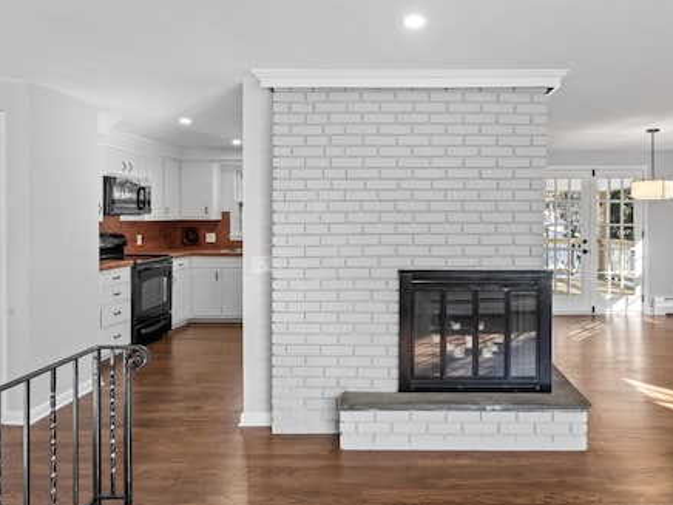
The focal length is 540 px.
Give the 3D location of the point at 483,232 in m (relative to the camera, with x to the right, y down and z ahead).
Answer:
(0.95, -0.13, 3.35)

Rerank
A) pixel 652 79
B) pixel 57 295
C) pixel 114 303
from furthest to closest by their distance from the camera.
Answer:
pixel 114 303, pixel 57 295, pixel 652 79

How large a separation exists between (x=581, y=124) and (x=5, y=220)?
4.88 metres

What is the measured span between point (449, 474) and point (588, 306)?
17.6ft

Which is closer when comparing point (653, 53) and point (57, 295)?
point (653, 53)

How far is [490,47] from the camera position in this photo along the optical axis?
2.77 meters

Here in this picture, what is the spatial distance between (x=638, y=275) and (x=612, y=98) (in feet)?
13.6

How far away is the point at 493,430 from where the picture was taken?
317 centimetres

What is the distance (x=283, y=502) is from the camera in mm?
2711

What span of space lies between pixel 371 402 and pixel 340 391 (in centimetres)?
28

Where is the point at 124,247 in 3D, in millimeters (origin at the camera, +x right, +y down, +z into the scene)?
(-2339, -63, 6291)

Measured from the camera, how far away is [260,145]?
141 inches

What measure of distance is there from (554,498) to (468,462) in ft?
1.76

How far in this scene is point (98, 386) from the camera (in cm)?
244

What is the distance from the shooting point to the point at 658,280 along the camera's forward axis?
23.3 ft

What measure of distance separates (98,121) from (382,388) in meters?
3.25

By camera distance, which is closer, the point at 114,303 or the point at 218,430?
the point at 218,430

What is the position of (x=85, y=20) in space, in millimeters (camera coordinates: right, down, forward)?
(-1170, -1094, 2624)

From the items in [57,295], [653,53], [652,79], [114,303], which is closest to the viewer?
[653,53]

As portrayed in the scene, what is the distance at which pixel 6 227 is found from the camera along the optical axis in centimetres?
383

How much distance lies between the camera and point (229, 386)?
4603mm

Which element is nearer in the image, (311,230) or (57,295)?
(311,230)

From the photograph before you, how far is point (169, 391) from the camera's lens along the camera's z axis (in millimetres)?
4535
